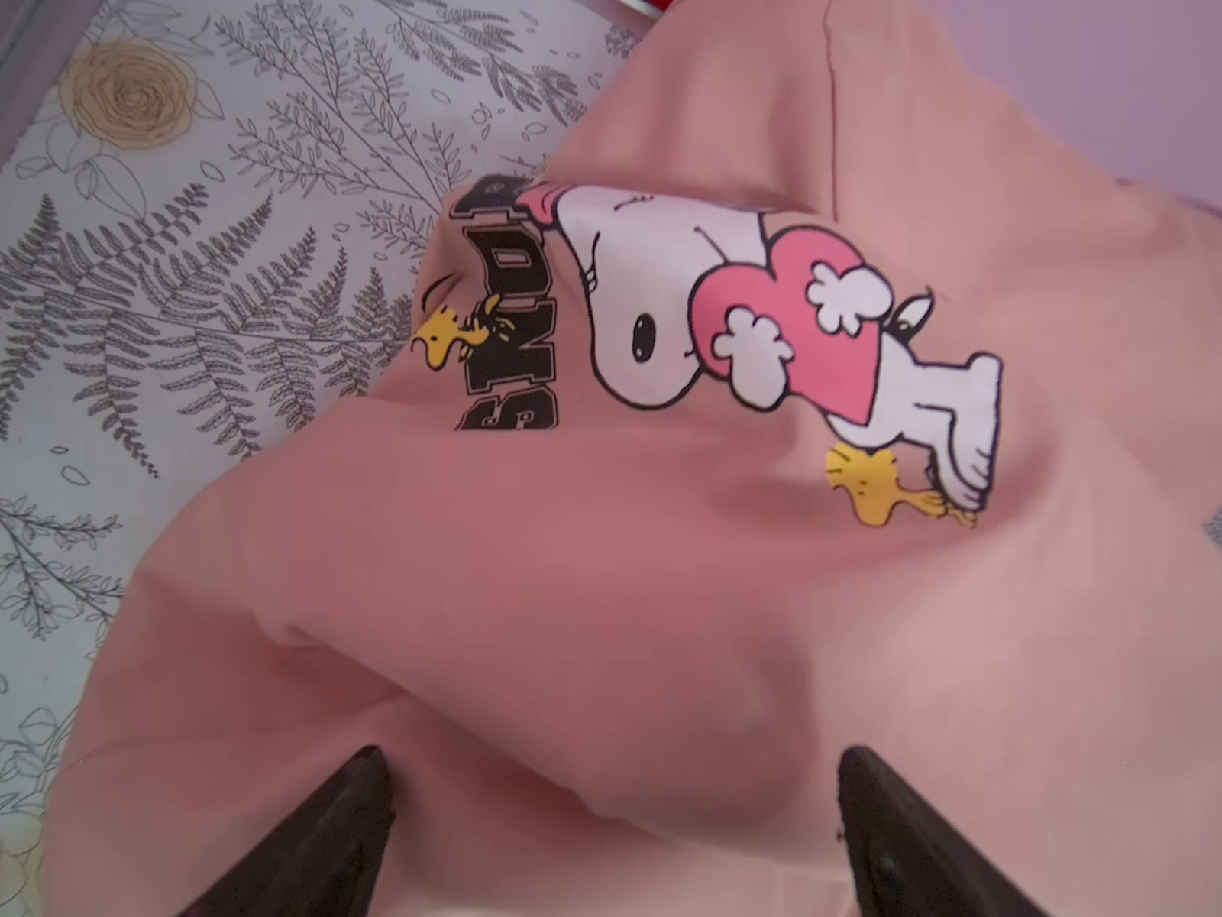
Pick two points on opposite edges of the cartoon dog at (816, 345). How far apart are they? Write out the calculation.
True size ≈ 12.6 cm
Edges: (582, 272), (998, 402)
Size in pixels = √((998 - 582)² + (402 - 272)²) = 436 px
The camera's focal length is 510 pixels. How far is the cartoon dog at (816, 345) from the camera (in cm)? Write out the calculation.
Depth = focal length · true size / size in pixels = 510 · 12.6 / 436 = 14.7 cm
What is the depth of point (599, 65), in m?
0.233
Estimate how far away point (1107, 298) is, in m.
0.209
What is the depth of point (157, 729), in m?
0.108
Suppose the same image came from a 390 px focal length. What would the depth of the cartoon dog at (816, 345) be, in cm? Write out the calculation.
Depth = focal length · true size / size in pixels = 390 · 12.6 / 436 = 11.3 cm
